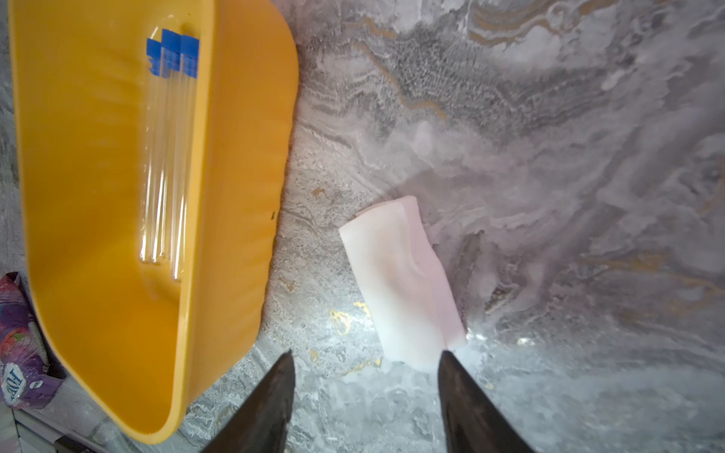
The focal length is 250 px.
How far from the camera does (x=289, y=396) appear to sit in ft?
0.289

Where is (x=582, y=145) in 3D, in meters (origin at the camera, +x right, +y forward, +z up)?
(0.088, 0.102, 0.029)

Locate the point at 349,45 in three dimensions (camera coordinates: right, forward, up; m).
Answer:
(-0.007, 0.134, 0.087)

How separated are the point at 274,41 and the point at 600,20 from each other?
5.23 inches

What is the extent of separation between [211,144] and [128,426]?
160mm

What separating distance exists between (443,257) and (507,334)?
4.4 cm

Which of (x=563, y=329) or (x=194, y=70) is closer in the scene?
(x=563, y=329)

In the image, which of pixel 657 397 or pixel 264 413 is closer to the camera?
pixel 264 413

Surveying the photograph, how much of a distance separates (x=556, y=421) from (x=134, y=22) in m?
0.328

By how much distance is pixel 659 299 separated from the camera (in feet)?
0.323

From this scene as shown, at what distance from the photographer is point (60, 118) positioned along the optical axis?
0.535 feet

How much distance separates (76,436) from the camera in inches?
13.95

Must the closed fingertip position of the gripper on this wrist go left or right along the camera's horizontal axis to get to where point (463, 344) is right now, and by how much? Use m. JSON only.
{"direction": "right", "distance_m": 0.051}

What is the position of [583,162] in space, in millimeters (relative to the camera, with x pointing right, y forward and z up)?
(89, 102, 22)

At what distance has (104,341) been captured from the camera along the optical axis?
18.2 centimetres

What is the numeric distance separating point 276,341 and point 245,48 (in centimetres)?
16.5

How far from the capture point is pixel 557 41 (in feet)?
0.331

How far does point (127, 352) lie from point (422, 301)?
0.210 m

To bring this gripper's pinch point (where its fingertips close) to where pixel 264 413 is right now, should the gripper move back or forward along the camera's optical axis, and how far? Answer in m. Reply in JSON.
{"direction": "back", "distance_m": 0.026}

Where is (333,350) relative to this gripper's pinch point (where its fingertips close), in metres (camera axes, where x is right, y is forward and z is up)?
(-0.019, 0.067, -0.026)

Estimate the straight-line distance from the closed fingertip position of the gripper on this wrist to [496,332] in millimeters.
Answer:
70

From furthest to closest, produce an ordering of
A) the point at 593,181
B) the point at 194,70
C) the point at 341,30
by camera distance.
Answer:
the point at 194,70 > the point at 341,30 > the point at 593,181

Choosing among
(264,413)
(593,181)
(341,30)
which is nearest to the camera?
(264,413)

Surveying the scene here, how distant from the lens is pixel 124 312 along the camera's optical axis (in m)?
0.201

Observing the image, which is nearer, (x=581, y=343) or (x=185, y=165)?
(x=581, y=343)

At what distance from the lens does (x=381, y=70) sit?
12.9cm

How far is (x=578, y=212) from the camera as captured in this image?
0.105 metres
